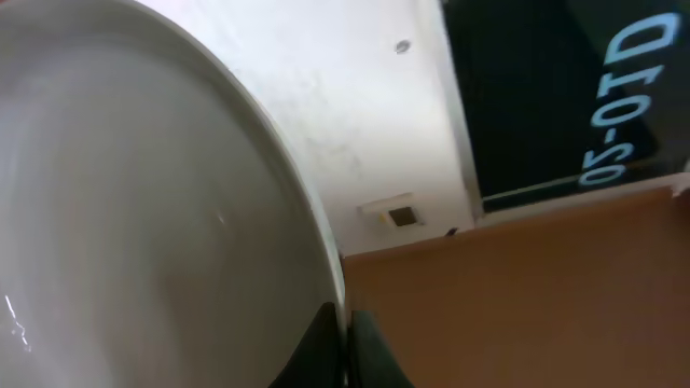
depth reading for the spot at (607, 21): 0.44 metres
estimated depth of the spot at (500, 207): 0.78 metres
lifted plate position in the image: (140, 194)
